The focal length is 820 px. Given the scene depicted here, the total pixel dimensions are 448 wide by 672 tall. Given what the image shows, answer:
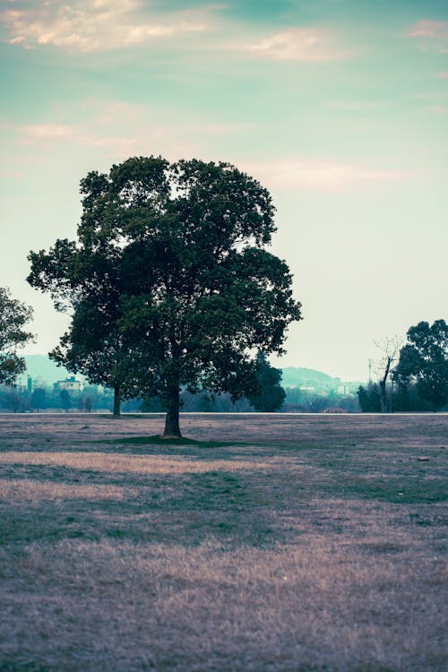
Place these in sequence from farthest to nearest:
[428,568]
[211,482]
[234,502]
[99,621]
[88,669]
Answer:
[211,482] → [234,502] → [428,568] → [99,621] → [88,669]

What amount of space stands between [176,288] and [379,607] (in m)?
33.9

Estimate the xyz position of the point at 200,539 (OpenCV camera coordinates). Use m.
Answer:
(-0.38, 3.29, 13.29)

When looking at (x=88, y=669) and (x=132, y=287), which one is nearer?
(x=88, y=669)

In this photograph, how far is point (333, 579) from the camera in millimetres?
10484

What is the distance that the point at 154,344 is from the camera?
41375 mm

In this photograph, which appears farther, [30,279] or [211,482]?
[30,279]

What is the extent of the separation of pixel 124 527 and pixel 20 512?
2.63 metres

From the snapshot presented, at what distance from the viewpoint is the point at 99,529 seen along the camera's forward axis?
14.2m

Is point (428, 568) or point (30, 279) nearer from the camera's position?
point (428, 568)

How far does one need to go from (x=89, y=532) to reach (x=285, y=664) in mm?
7050

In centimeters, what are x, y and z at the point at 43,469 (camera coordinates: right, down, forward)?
(-545, 405, 2491)

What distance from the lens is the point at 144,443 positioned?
141 feet

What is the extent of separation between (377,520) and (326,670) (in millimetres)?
8855

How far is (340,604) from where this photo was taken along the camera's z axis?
30.5 ft

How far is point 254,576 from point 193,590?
1072 mm

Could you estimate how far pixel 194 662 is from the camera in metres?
7.36

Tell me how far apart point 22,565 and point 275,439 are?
40.7 m

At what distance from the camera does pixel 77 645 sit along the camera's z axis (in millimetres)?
7844

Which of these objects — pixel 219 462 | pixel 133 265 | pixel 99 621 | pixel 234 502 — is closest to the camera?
pixel 99 621

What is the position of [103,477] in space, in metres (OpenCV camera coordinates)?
(-3.41, 4.00, 23.34)

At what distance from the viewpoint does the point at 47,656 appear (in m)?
7.54

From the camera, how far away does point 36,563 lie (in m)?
11.4
